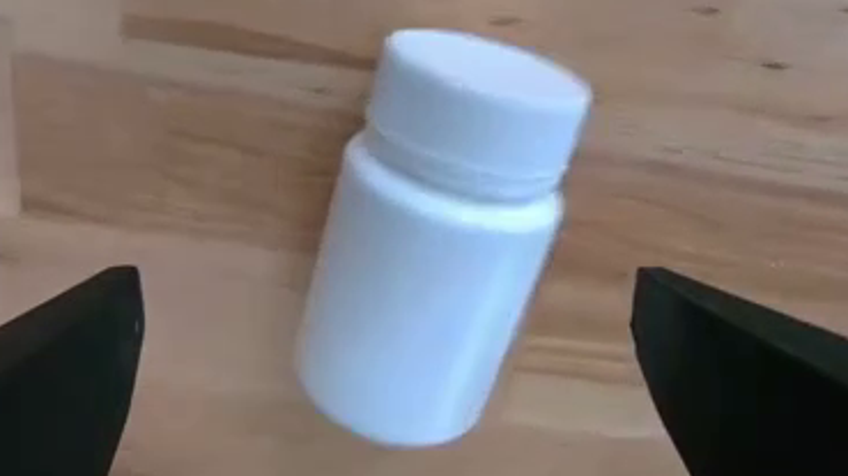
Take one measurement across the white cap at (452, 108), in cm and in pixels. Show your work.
Actual size: about 3.6 cm
Endpoints: (373, 86), (576, 144)
Size in pixels = sqrt((576 - 373)^2 + (144 - 86)^2) = 211 px
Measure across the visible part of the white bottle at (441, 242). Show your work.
Actual size: about 3.9 cm
Endpoints: (329, 214), (540, 268)
Size in pixels = sqrt((540 - 329)^2 + (268 - 214)^2) = 218 px
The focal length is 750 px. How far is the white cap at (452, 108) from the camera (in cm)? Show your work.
Depth = focal length * actual size / size in pixels = 750 * 3.6 / 211 = 12.8 cm
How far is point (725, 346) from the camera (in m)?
0.086
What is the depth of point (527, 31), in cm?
14.6
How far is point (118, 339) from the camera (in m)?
0.095
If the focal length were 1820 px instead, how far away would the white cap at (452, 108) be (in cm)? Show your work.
Depth = focal length * actual size / size in pixels = 1820 * 3.6 / 211 = 31.1 cm
